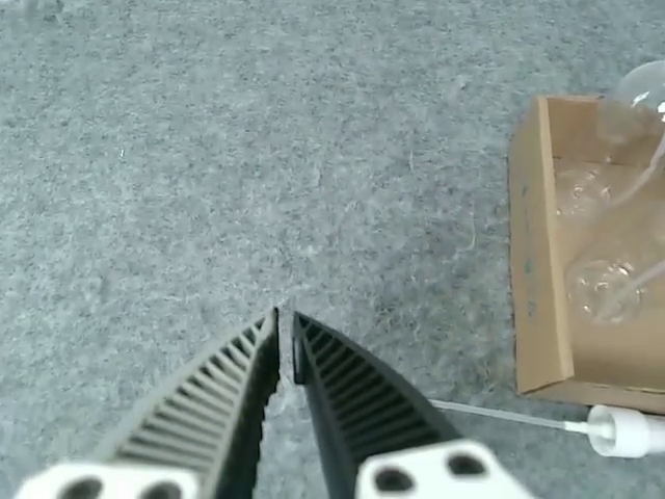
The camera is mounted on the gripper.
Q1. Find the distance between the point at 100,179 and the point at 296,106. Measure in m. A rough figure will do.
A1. 0.12 meters

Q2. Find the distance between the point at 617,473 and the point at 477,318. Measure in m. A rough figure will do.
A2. 0.09 meters

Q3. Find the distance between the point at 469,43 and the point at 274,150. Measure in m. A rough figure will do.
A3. 0.14 meters

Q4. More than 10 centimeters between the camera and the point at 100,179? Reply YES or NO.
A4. YES

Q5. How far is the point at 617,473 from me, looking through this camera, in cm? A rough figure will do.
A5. 21 centimeters

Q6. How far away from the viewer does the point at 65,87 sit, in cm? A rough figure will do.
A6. 29 centimeters

